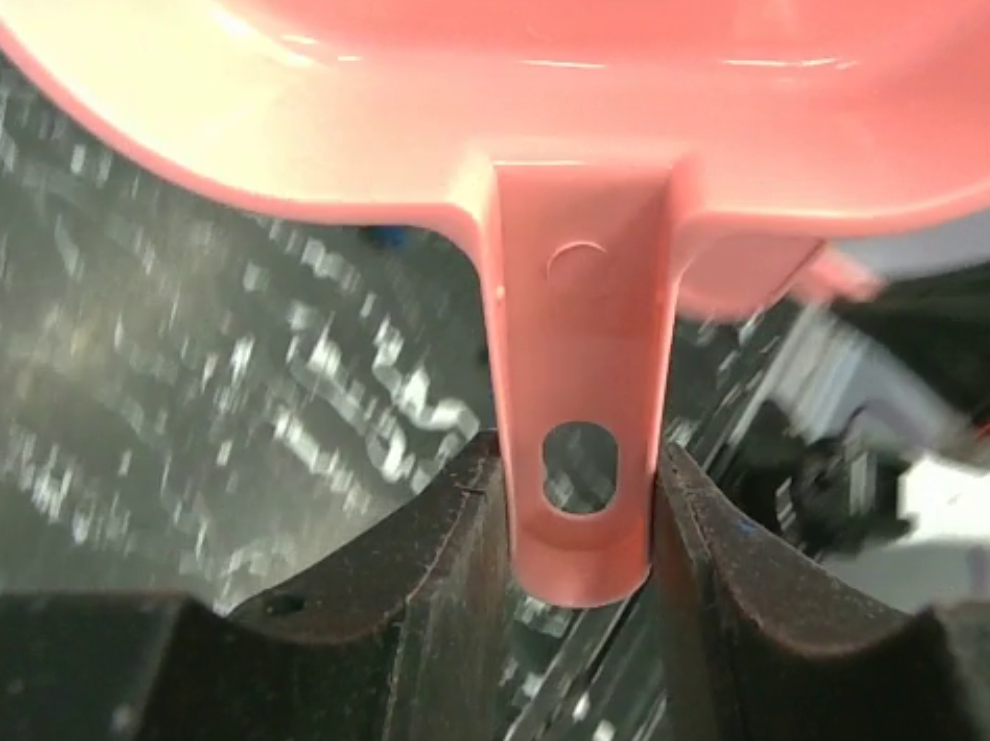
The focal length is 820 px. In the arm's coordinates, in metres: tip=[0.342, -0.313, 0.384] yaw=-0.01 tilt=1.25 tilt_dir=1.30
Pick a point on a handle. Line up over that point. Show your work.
Handle: at (575, 249)
Spot straight below the gripper: (150, 542)
Gap right in the image ≈ -0.026 m, after correcting for the viewing angle (in raw pixels, the point is right of the landing spot)
Gap up in the image ≈ 0.023 m
Image right, in the arm's axes = (cos(yaw), sin(yaw)) = (cos(-0.01), sin(-0.01)) = (1.000, -0.010)
Image up, in the arm's axes = (-sin(yaw), cos(yaw)) = (0.010, 1.000)
Move = gap right · image right + gap up · image up = -0.026 · (1.000, -0.010) + 0.023 · (0.010, 1.000) = (-0.026, 0.023) m
New position = tip + move = (0.342, -0.313) + (-0.026, 0.023) = (0.316, -0.290) m
Length of the move = √((-0.026)² + 0.023²) = 0.035 m
Lined up already (within 0.02 m)? 0.035 ≥ 0.02, so no
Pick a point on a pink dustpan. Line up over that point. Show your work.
Pink dustpan: at (627, 69)
Spot straight below the gripper: (150, 542)
Gap right in the image ≈ -0.022 m, after correcting for the viewing angle (in raw pixels, the point is right of the landing spot)
Gap up in the image ≈ 0.051 m
Image right, in the arm's axes = (cos(yaw), sin(yaw)) = (cos(-0.01), sin(-0.01)) = (1.000, -0.010)
Image up, in the arm's axes = (-sin(yaw), cos(yaw)) = (0.010, 1.000)
Move = gap right · image right + gap up · image up = -0.022 · (1.000, -0.010) + 0.051 · (0.010, 1.000) = (-0.021, 0.051) m
New position = tip + move = (0.342, -0.313) + (-0.021, 0.051) = (0.321, -0.262) m
Length of the move = √((-0.021)² + 0.051²) = 0.055 m
Lined up already (within 0.02 m)? 0.055 ≥ 0.02, so no
